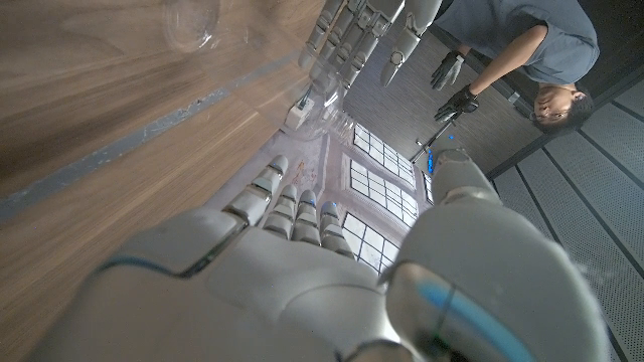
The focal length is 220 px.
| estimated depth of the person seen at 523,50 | 94.1 cm |
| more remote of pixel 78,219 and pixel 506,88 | Pixel 506,88 |
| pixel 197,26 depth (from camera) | 20.3 cm |
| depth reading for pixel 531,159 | 182.5 cm |
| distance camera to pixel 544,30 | 89.9 cm |
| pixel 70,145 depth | 15.9 cm |
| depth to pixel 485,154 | 199.6 cm |
